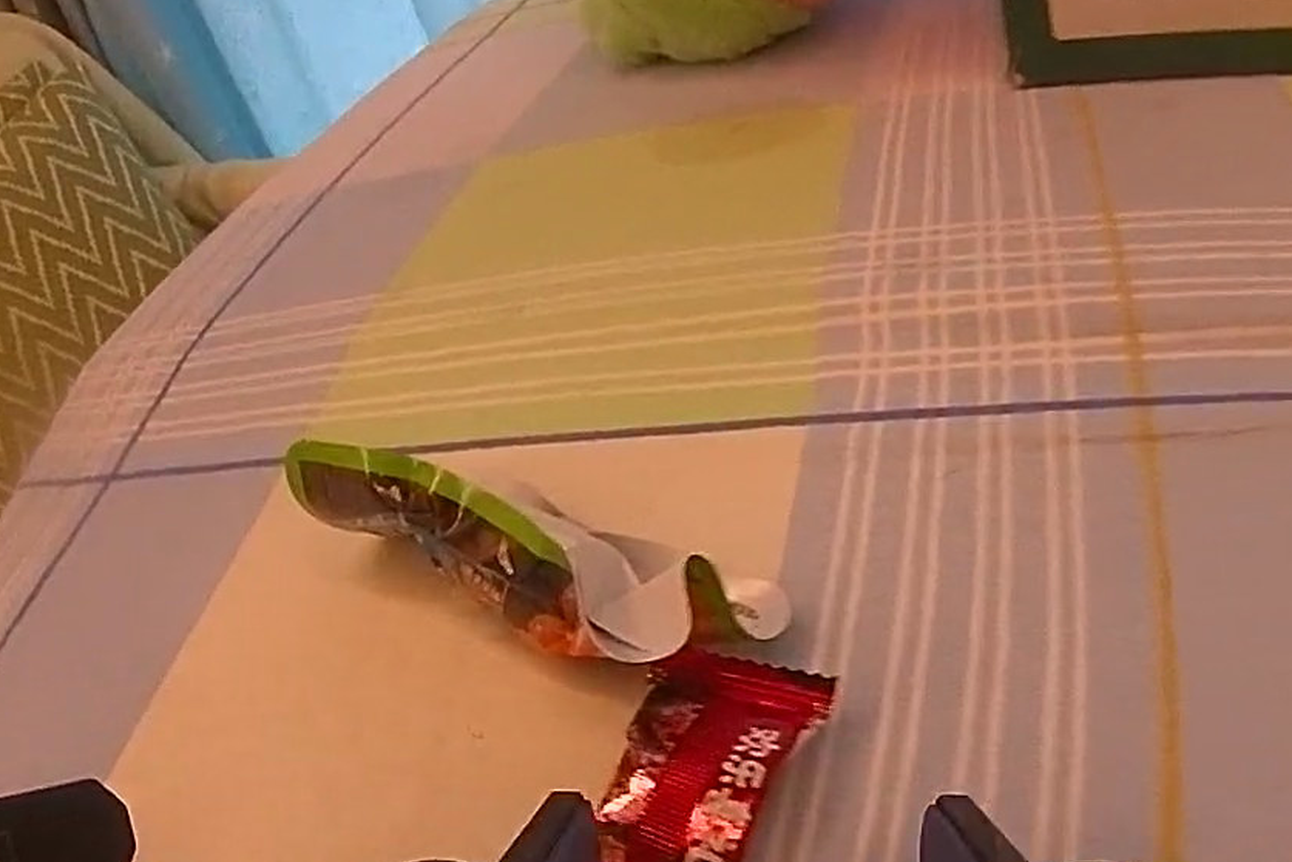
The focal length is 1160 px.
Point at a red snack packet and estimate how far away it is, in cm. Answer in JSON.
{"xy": [710, 734], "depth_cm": 19.1}
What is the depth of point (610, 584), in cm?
20.7
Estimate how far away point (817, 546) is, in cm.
23.9
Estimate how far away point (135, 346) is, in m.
0.393
